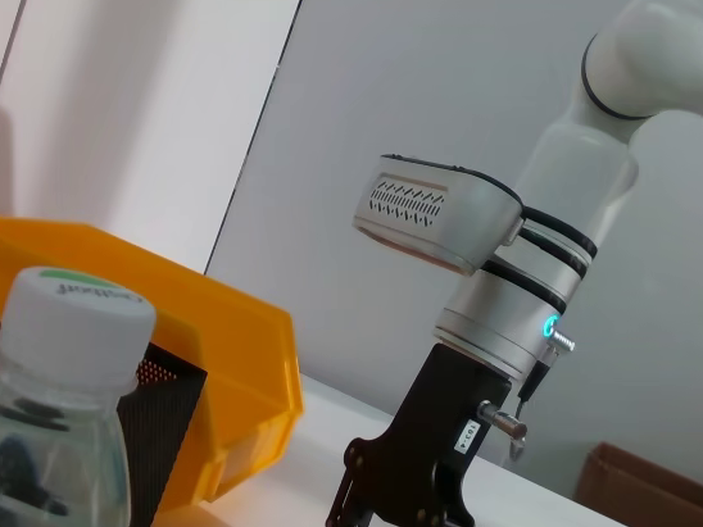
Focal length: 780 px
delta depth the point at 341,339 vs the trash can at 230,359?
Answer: 0.354 m
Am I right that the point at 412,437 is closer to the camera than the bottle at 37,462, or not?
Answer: no
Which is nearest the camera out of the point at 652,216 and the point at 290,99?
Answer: the point at 290,99
